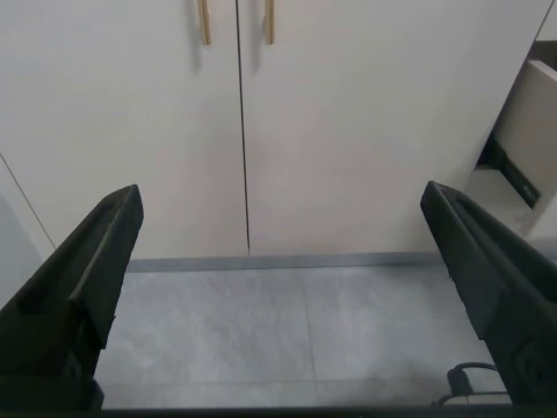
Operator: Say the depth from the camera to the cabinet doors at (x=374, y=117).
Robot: 24.6in
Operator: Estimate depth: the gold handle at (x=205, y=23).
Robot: 18.6in
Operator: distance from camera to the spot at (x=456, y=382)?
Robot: 28.7in
